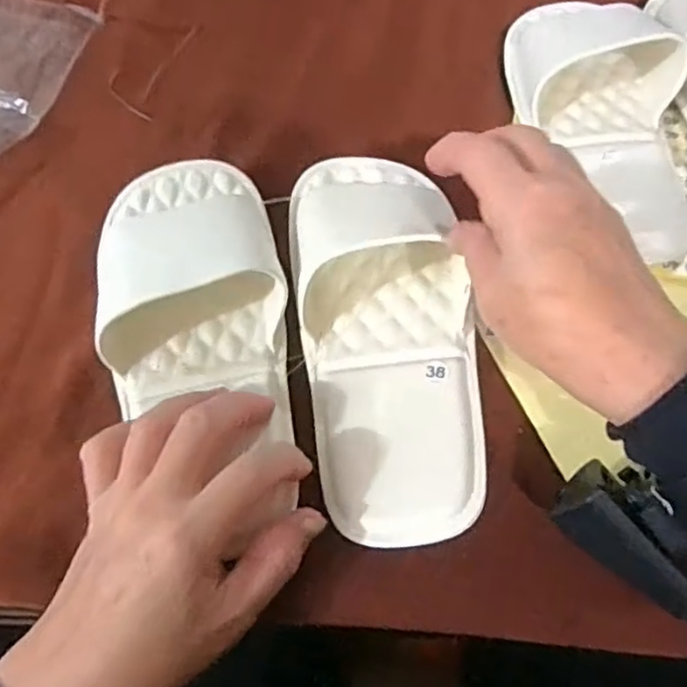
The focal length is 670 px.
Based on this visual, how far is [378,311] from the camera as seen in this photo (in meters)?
0.37

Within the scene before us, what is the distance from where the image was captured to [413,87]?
0.50 m

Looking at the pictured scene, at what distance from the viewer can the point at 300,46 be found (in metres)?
0.53

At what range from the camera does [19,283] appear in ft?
1.35

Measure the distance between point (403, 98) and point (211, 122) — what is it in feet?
0.46

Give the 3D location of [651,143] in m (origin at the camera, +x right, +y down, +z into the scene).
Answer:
(0.200, -0.129, 0.423)

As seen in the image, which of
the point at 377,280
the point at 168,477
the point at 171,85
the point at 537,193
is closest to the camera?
the point at 537,193

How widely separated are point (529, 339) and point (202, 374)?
17.9 centimetres

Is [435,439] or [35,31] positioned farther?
[35,31]

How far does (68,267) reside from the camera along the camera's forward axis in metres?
0.42

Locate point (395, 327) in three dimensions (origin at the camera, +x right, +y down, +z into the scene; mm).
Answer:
(29, -8, 361)

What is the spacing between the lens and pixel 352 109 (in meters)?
0.49

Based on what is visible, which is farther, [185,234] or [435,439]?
[185,234]

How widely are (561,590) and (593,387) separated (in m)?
0.12

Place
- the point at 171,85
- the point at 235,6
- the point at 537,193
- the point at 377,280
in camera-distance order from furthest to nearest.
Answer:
the point at 235,6 → the point at 171,85 → the point at 377,280 → the point at 537,193

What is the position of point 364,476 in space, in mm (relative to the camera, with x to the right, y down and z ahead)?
(11, 63, 316)

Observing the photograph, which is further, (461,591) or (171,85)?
(171,85)

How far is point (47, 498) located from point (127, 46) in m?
0.35

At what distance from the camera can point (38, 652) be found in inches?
10.44

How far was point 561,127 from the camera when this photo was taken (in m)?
0.44

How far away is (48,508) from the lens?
13.27 inches

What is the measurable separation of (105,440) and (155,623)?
9.1 cm

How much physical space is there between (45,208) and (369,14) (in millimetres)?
296
